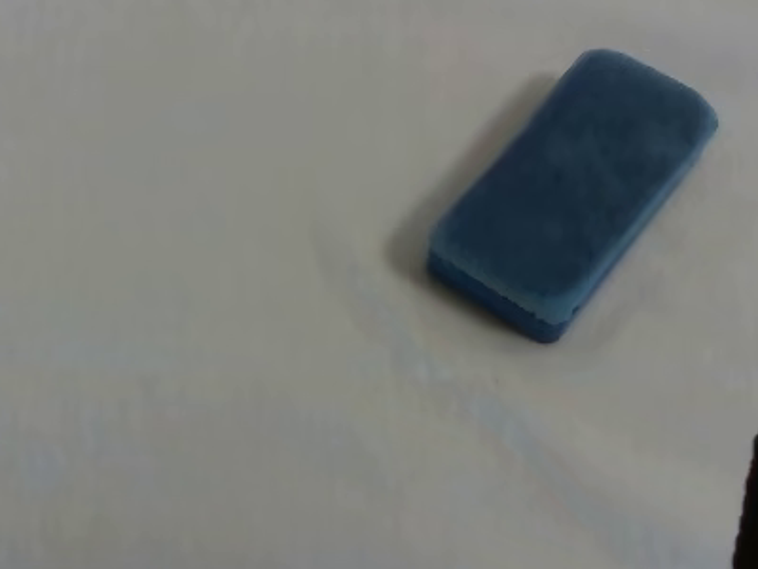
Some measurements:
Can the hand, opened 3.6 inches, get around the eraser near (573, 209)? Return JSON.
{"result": true}
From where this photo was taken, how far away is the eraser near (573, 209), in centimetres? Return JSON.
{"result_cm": 39.0}
